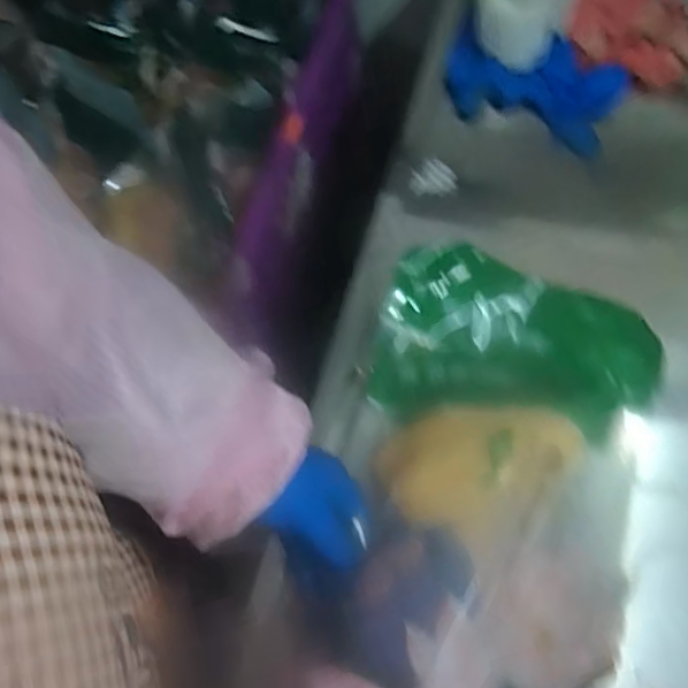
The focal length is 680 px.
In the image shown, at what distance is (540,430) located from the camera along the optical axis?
43.8cm

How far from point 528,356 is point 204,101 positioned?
40.9 centimetres

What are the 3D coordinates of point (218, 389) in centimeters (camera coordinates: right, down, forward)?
(-7.3, 2.7, 39.3)

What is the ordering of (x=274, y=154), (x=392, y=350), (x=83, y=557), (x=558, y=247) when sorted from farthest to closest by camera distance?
(x=558, y=247)
(x=274, y=154)
(x=392, y=350)
(x=83, y=557)

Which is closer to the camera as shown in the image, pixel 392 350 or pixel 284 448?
pixel 284 448

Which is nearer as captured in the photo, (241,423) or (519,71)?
(241,423)

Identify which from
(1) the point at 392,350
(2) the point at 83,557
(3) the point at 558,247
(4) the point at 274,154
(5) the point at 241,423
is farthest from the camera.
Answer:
(3) the point at 558,247

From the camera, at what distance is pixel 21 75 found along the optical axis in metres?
0.649

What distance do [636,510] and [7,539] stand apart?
1.117 meters

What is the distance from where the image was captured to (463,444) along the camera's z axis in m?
0.438

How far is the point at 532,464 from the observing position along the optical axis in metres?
0.427

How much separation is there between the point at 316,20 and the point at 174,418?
0.463 m

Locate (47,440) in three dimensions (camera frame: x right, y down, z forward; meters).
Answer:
(-0.110, 0.036, 0.252)

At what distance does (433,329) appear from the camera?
0.518 m

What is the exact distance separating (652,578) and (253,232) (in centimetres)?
87.5

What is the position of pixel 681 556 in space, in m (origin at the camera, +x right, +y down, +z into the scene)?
(0.544, 0.342, 1.053)

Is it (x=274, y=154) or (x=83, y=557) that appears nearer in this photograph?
(x=83, y=557)

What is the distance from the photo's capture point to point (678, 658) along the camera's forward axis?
1009 mm

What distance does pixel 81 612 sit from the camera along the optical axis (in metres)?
0.230

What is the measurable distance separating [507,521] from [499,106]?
414 millimetres

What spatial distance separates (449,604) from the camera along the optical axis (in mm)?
367

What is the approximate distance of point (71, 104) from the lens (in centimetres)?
66.3

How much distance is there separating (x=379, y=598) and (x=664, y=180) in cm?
63.3
